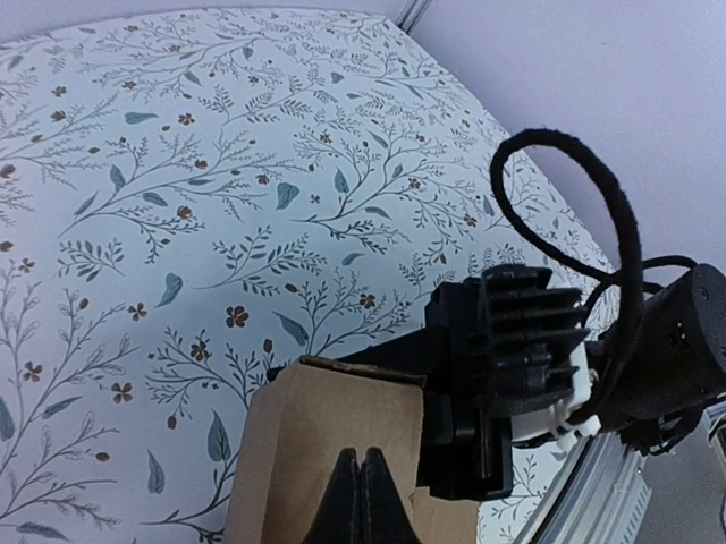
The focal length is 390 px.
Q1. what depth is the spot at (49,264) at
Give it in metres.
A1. 0.208 m

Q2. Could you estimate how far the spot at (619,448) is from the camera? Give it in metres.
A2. 0.349 m

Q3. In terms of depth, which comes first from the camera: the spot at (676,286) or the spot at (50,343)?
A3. the spot at (676,286)

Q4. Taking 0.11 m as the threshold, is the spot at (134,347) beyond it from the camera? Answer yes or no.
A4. yes

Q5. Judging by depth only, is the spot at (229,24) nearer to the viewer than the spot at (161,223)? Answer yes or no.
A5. no

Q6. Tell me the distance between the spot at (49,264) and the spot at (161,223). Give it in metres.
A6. 0.091 m

